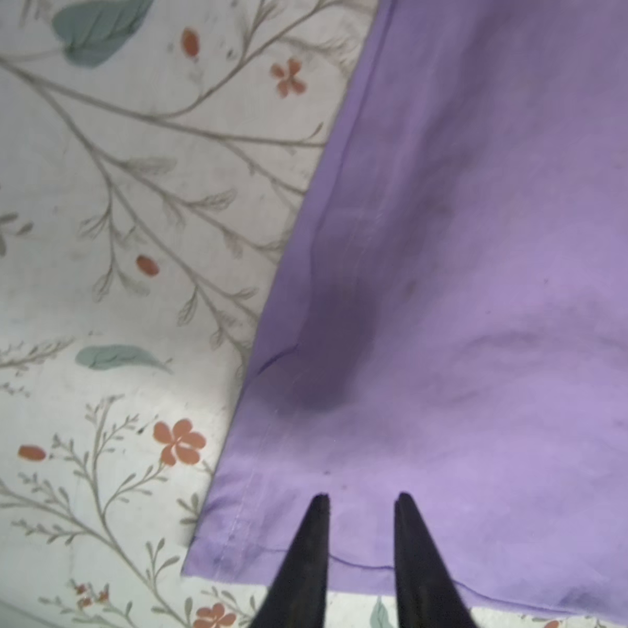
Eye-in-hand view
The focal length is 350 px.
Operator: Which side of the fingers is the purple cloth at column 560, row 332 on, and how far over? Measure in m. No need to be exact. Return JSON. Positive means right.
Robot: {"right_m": 0.09}
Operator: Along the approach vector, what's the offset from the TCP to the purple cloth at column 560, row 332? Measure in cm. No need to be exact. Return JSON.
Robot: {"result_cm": 7}
